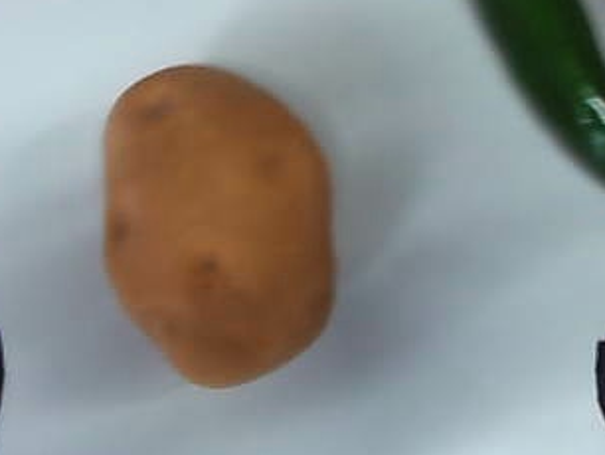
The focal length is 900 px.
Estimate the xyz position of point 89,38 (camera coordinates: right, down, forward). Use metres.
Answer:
(-0.070, -0.062, 0.294)

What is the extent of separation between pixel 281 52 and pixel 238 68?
1.5 centimetres

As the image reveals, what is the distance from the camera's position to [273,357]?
228 millimetres

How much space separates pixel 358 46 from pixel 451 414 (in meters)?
0.118

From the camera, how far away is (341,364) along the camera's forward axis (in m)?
0.274

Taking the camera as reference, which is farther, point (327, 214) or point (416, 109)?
point (416, 109)

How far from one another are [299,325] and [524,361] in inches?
3.18

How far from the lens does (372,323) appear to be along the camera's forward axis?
0.275 meters

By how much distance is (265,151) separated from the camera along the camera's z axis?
22.4 centimetres

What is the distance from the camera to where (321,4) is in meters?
0.291

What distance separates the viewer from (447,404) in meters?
0.272

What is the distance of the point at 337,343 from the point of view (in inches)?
10.81

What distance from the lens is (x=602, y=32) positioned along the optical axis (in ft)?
0.934

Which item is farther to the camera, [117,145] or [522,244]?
[522,244]

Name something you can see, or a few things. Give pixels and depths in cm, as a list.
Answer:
- potato (218, 220): 21.8 cm

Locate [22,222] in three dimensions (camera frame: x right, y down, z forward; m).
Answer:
(-0.089, -0.002, 0.285)
